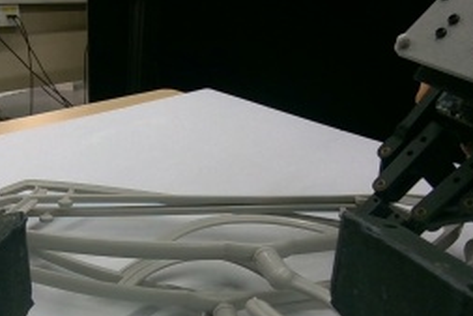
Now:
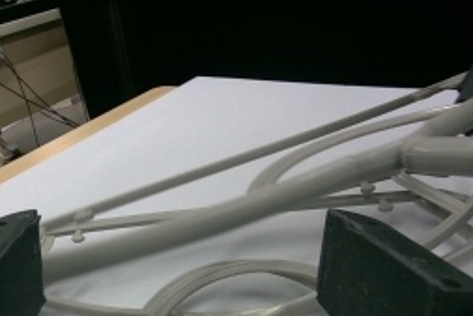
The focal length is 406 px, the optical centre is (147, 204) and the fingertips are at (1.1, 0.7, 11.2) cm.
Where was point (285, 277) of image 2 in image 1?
[252, 269]
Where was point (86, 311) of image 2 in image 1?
[65, 261]
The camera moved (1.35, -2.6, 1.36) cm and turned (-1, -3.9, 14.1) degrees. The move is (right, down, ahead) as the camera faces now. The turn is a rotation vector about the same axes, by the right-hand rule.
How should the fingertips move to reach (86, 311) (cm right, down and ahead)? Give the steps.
In image 1: (65, 261)
Lens distortion: small
With the camera's turn undone = (65, 261) rotated by (1, 3.9, -14.1) degrees = (109, 268)
Disparity in y = 268 - 311 = -43 px
Pixels from centre = 268 - 204 = 64 px
Depth = (focal length * move down - pixels from centre * move ahead) / disparity = (406 * (-2.6) - 64 * 1.36) / (-43) = (-1055.6 - 87.04) / (-43) = -1142.64 / (-43) = 26.6 cm
Right of the camera = (x - centre x) * depth / focal length = (86 - 147) * 26.6 / 406 = -4.0 cm
Down from the camera = (y - centre y) * depth / focal length = (311 - 204) * 26.6 / 406 = 7.0 cm
From the fingertips = (right, down, depth) - fingertips = (-4.0, 7.0, 26.6) - (1.1, 0.7, 11.2) = (-5.1, 6.3, 15.4) cm
Would the fingertips close on that exact spot? no
